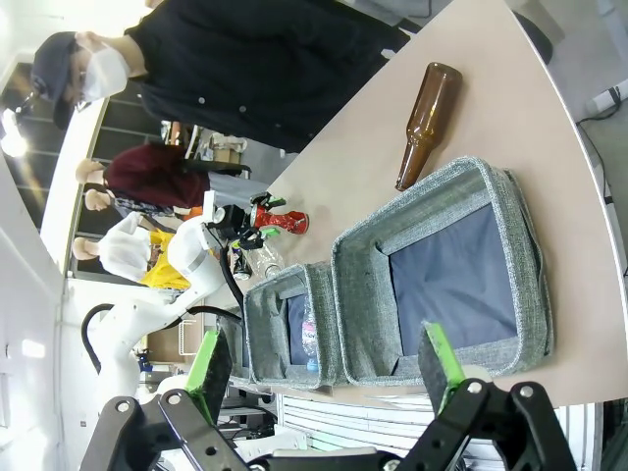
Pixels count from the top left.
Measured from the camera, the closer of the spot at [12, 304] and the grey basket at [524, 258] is the grey basket at [524, 258].
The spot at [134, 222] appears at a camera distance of 2.60 meters.
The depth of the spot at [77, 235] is 5.02 meters.
